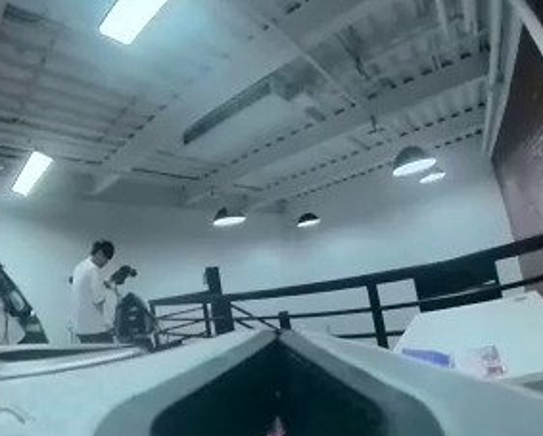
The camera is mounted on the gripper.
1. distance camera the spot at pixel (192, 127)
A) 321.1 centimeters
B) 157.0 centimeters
A
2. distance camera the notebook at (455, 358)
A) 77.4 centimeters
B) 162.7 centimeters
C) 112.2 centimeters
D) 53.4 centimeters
A
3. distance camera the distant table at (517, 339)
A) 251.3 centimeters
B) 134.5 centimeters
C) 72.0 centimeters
C
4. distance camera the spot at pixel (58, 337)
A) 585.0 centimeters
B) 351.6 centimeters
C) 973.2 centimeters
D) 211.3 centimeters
B
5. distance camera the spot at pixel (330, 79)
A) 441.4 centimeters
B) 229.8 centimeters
B
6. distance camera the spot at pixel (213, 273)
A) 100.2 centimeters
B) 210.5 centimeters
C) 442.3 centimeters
C
